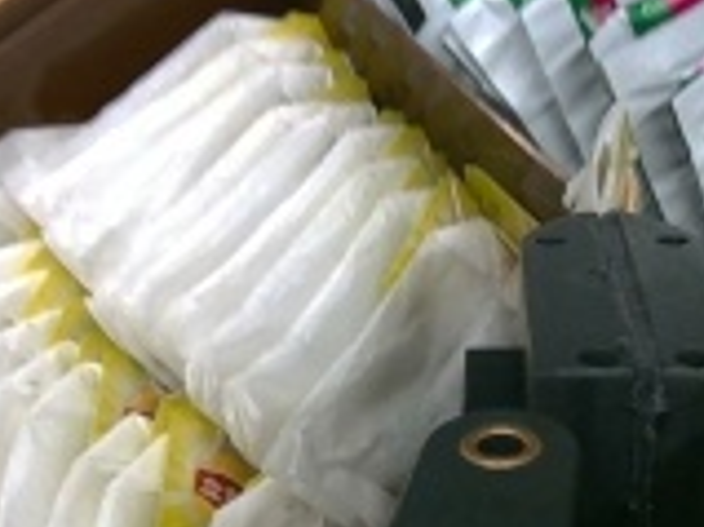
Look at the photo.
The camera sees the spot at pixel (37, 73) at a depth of 174 mm.
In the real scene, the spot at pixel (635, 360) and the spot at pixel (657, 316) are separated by 11 mm, point to point.
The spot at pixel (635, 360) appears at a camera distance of 87 mm.
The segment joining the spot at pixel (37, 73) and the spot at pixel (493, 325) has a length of 87 mm.
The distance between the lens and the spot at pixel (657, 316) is 96 mm.
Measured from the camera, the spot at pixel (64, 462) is 158 mm away.
